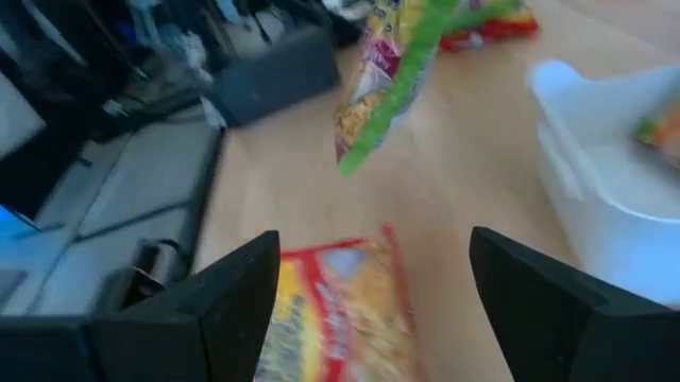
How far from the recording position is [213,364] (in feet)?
0.208

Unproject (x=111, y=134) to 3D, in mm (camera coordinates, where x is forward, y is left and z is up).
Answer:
(628, 421, 105)

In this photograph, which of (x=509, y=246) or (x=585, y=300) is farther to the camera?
(x=509, y=246)

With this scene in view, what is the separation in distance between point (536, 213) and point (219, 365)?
24.0 centimetres

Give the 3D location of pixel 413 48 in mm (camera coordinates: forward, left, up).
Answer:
(205, -44, 85)

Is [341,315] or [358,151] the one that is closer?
[341,315]

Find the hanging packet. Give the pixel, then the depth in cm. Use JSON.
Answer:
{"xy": [393, 73], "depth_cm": 21.6}

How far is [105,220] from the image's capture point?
200.0 cm

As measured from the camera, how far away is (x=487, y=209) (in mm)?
258

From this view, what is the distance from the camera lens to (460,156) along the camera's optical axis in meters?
0.307

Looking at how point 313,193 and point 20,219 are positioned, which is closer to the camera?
point 313,193

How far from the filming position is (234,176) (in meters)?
0.415

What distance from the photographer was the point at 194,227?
1.205 ft

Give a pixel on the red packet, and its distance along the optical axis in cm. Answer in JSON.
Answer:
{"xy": [335, 317], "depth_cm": 20.4}

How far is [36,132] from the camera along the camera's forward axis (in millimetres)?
2413

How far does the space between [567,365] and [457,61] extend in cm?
41.7

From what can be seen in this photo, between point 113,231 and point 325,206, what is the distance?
2.007m

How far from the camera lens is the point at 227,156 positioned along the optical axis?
45.7 centimetres

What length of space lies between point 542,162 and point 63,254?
2394 millimetres
